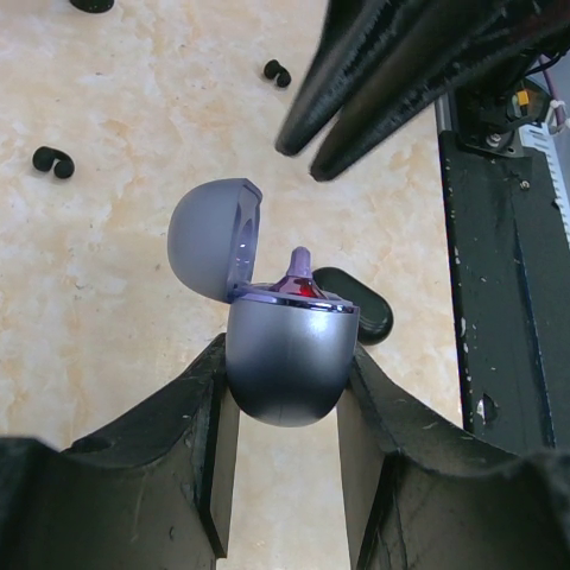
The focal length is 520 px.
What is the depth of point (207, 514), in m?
0.078
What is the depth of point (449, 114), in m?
0.507
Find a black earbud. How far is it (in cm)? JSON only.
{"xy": [45, 154], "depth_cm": 34.7}
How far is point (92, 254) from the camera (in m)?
0.333
